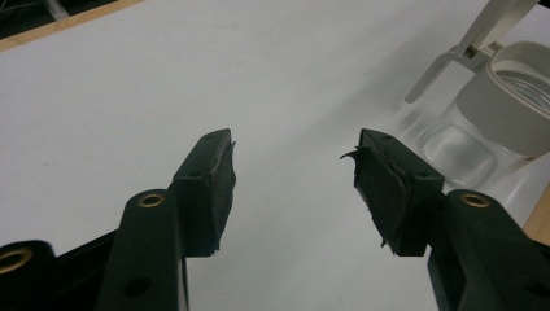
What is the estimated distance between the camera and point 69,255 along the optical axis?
6.6 cm

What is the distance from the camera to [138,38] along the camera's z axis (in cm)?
34.3

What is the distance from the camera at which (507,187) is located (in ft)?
0.889

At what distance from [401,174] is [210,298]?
172 millimetres

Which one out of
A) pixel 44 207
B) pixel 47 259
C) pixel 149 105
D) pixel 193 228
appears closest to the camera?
pixel 47 259

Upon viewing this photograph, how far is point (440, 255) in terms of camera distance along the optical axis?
72mm

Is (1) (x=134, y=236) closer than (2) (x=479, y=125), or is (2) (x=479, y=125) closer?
(1) (x=134, y=236)

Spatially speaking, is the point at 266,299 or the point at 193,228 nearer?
the point at 193,228

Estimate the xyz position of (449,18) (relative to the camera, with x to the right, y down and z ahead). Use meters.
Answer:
(0.269, -0.211, 0.430)

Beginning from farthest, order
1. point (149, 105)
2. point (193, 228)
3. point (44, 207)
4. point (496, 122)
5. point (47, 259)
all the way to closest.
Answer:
point (149, 105), point (44, 207), point (496, 122), point (193, 228), point (47, 259)

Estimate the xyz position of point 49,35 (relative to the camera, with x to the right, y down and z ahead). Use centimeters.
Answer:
(-26.8, -14.3, 33.2)

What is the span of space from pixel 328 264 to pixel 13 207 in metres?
0.251

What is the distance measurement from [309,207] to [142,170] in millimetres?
150

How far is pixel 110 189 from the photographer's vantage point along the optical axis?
23.5cm

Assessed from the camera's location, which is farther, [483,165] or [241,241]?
[483,165]

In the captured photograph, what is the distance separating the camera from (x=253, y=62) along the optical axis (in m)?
0.335

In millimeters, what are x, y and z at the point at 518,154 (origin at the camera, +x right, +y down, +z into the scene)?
(180, -1, 207)

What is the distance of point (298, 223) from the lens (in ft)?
0.766

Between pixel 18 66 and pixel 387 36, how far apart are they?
0.445 m

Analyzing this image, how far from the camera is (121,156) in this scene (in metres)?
0.253

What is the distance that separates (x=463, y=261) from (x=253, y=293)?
6.71 inches

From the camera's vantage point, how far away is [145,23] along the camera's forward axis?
35.9cm

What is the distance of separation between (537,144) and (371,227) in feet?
0.418
